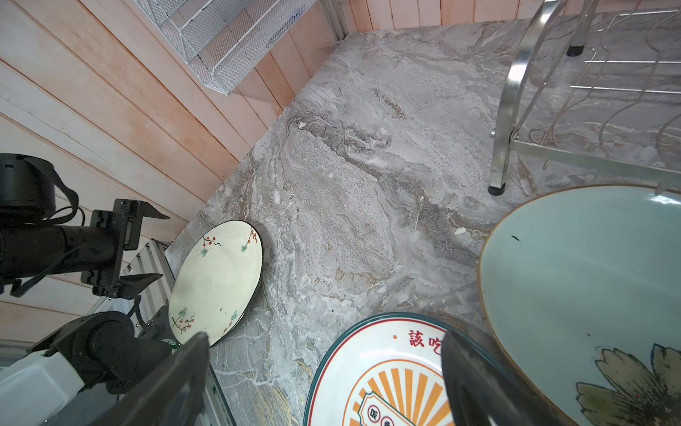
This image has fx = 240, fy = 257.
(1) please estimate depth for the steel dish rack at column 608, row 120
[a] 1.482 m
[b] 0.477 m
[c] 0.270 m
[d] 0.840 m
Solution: c
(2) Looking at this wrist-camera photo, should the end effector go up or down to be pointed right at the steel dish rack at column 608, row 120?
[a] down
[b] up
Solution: b
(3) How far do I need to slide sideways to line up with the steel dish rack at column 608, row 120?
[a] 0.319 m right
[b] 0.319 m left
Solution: a
